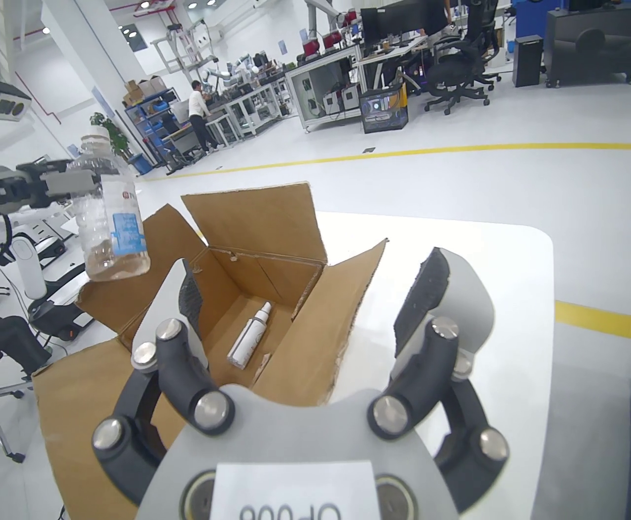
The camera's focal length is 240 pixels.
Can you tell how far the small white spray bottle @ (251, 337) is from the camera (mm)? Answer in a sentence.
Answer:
The small white spray bottle @ (251, 337) lies at roughly 461 millimeters from the camera.
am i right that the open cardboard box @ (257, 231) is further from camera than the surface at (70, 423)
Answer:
Yep.
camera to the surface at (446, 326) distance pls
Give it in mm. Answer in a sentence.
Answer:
The surface at (446, 326) has a depth from the camera of 76 millimeters.
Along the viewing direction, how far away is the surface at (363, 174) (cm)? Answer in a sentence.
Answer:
The surface at (363, 174) is at a depth of 218.8 centimeters.
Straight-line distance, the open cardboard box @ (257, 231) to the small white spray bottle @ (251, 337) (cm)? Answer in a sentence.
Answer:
From the open cardboard box @ (257, 231) to the small white spray bottle @ (251, 337) it is 21.0 centimeters.
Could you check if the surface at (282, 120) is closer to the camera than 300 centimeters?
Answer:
Nope.
